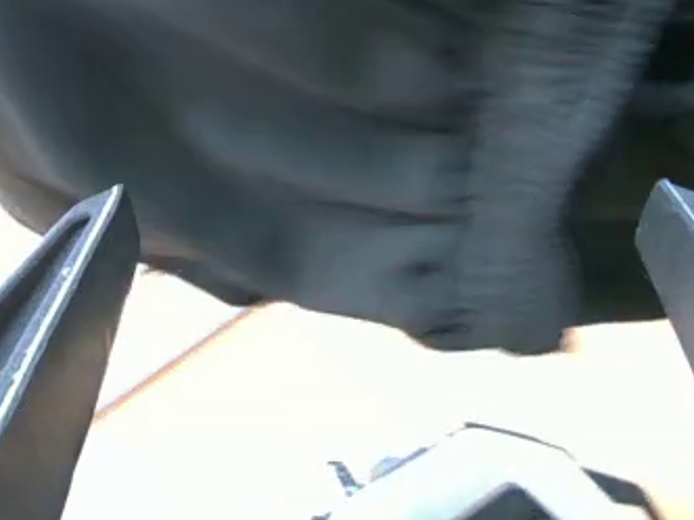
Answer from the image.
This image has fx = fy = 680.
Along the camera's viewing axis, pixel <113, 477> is 117.0 cm out.
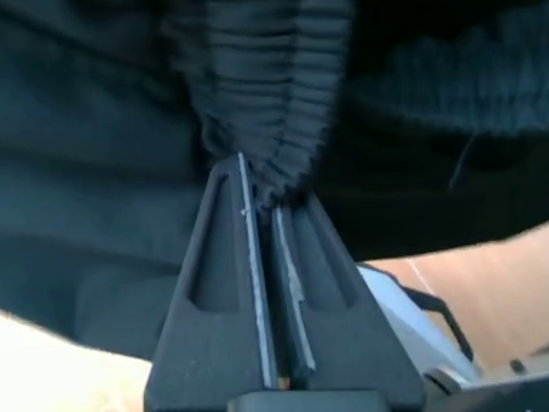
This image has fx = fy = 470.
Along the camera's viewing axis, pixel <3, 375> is 110.8 cm out.
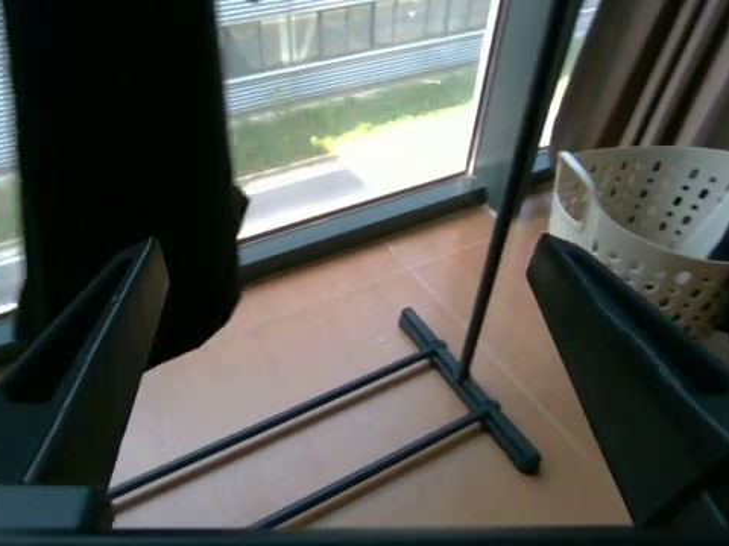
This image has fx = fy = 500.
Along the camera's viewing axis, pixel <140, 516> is 82.7 cm out.
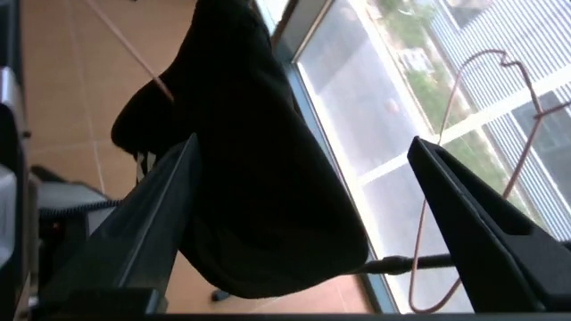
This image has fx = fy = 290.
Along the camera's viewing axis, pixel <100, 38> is 126.6 cm out.
